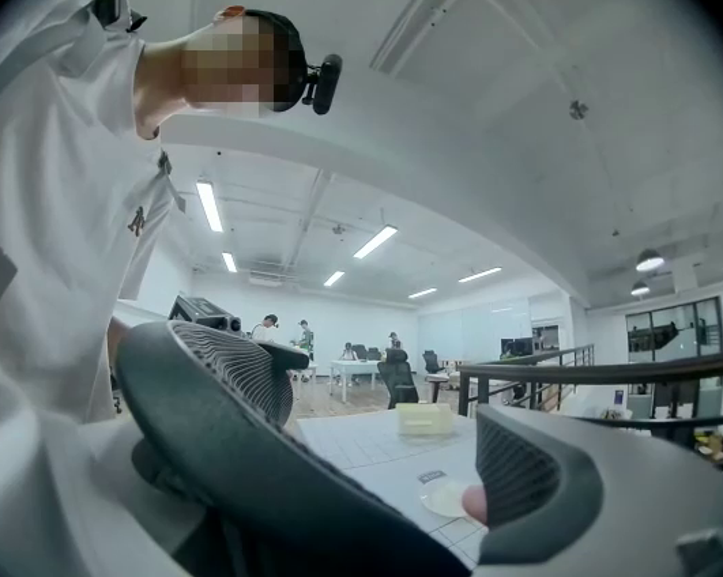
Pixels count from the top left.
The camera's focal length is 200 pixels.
Q1. Tell me how far into the scene pixel (x=402, y=245) sits, measured from the camera.
A1. Roughly 4.60 m.

Q2. how far is pixel (x=287, y=313) from pixel (x=244, y=237) in real life
A2. 2.44 m or so.

Q3. Ranking pixel (x=500, y=172) and pixel (x=166, y=263) by distance from the camera, which comes out farther?
A3. Pixel (x=166, y=263), by depth.

Q4. Is the distance from the camera to pixel (x=244, y=237) smaller than the distance from the camera to pixel (x=479, y=317)?
A4. Yes

